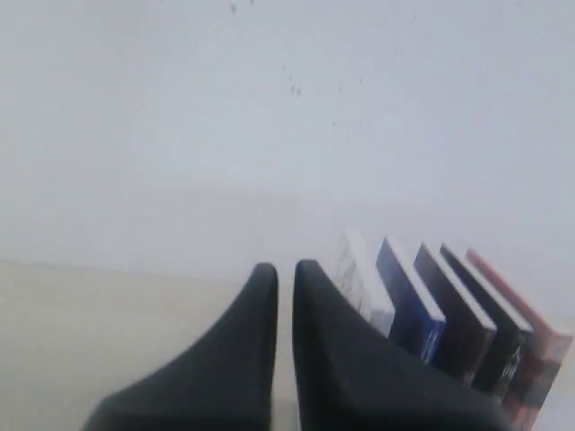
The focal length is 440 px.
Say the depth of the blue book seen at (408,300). 34.8 cm
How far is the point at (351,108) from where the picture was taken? 66.1 cm
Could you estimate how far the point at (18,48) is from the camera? 59.0 cm
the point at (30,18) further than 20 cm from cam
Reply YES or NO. YES
